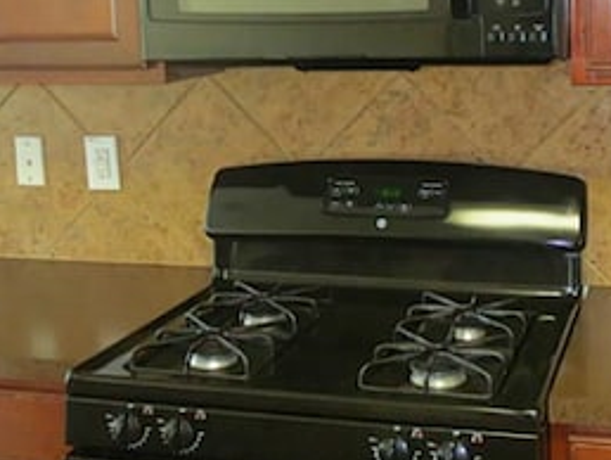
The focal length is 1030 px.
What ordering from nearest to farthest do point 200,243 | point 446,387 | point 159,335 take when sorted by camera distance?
point 446,387 < point 159,335 < point 200,243

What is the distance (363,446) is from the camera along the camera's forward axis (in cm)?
156

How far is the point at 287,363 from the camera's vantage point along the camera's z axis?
1.74 metres

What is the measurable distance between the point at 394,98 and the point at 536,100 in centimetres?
29

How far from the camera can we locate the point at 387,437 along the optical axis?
1.54 metres

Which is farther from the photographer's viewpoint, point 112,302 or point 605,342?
point 112,302

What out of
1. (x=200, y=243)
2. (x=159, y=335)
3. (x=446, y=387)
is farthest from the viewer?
(x=200, y=243)

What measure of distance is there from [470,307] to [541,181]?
29cm

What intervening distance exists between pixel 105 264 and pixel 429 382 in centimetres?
106

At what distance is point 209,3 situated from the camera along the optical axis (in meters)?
1.81

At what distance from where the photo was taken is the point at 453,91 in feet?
6.74

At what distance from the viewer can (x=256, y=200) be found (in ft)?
7.12

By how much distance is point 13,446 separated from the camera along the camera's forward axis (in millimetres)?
1861

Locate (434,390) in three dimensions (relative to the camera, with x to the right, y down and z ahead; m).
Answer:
(0.20, 0.24, 1.56)

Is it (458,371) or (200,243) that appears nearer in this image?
(458,371)

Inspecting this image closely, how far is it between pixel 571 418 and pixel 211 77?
43.9 inches

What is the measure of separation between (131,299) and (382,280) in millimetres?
504

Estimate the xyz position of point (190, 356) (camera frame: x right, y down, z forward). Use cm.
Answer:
(-18, 20, 173)

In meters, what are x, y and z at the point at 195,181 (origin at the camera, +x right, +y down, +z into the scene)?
(-0.24, -0.11, 2.30)

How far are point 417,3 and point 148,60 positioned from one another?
52cm

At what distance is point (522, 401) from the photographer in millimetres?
1509

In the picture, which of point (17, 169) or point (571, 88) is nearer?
point (571, 88)

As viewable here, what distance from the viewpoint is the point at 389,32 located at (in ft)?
5.54
